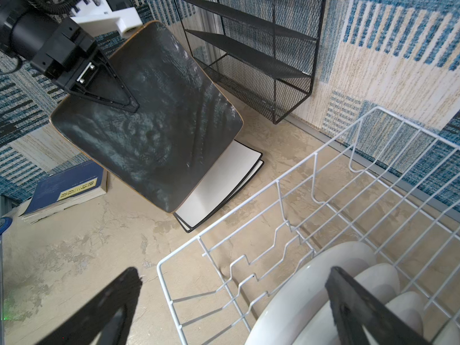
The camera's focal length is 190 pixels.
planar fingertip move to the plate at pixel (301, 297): Right: 5.5 centimetres, then down: 6.8 centimetres
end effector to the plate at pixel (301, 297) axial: 3.4 centimetres
